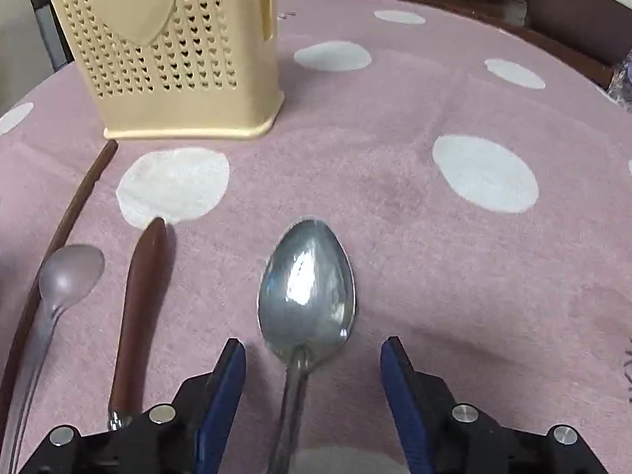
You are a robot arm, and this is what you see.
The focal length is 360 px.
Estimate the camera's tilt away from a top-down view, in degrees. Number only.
39
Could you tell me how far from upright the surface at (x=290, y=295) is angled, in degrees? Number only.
61
